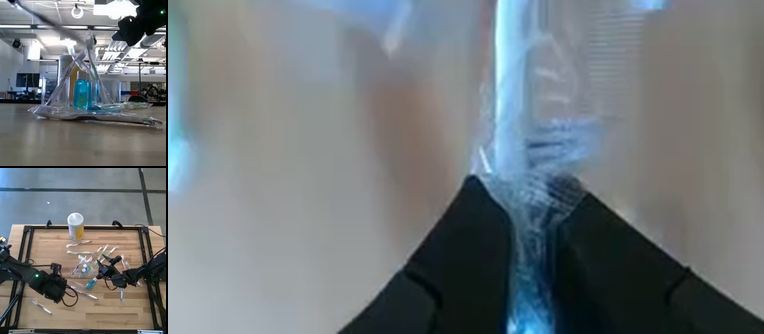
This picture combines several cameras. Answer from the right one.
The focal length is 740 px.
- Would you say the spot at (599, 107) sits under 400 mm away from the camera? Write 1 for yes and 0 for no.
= 1
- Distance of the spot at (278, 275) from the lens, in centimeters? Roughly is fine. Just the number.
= 40
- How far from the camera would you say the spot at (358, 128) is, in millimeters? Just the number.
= 364
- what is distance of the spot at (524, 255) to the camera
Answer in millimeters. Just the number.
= 92
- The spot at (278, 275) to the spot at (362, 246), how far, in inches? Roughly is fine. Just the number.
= 2
